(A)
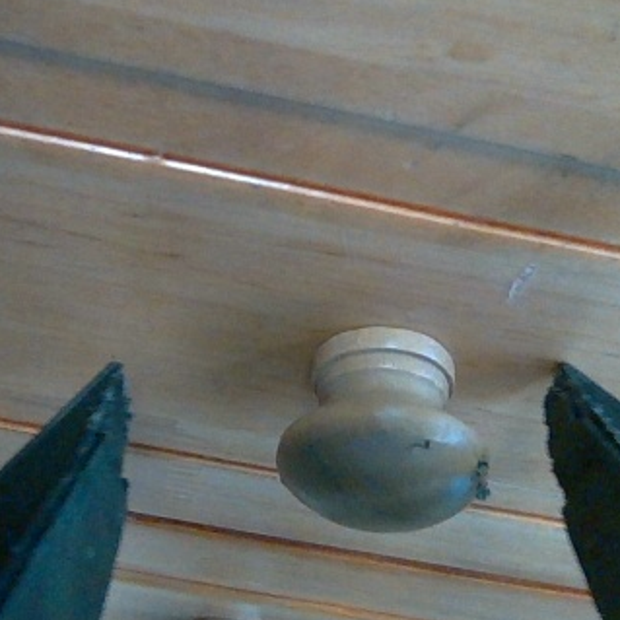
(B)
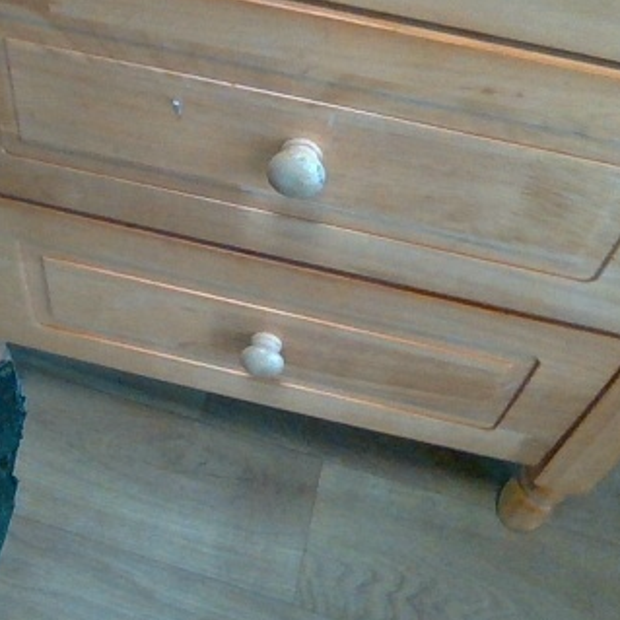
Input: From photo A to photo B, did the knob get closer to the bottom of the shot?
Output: no
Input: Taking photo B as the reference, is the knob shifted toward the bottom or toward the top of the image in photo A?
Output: toward the bottom
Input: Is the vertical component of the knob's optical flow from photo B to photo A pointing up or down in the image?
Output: down
